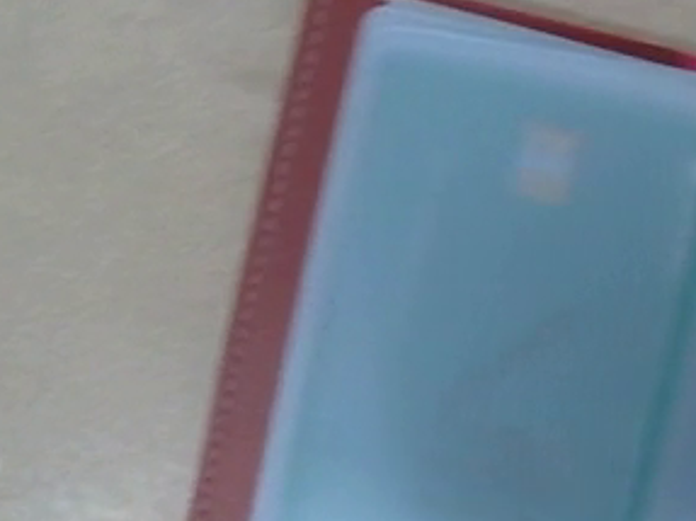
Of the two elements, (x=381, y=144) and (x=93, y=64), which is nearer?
(x=381, y=144)

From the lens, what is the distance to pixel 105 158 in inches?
6.74

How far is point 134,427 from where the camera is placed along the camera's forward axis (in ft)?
0.557

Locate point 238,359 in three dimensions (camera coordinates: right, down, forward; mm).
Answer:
(-18, 17, 162)

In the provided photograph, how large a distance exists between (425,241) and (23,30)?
81 mm

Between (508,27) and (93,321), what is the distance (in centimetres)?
8.5

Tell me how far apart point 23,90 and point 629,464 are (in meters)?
0.119

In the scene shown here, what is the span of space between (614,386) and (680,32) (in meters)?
0.055

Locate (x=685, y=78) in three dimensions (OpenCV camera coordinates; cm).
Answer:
(5.0, -2.7, 13.8)

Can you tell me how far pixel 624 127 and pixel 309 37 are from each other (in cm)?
5.4

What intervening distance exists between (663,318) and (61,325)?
0.103m

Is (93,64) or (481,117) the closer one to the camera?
(481,117)

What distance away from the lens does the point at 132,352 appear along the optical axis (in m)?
0.170

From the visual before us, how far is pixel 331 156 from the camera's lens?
15.5 cm

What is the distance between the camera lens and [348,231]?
0.149 m

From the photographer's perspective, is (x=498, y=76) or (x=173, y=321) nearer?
(x=498, y=76)

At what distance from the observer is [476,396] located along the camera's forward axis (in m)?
0.143

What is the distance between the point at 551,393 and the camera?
0.140 meters

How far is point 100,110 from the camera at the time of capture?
171 millimetres

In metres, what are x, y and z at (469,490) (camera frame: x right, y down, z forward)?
(0.019, 0.035, 0.144)

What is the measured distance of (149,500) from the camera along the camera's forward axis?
0.554ft
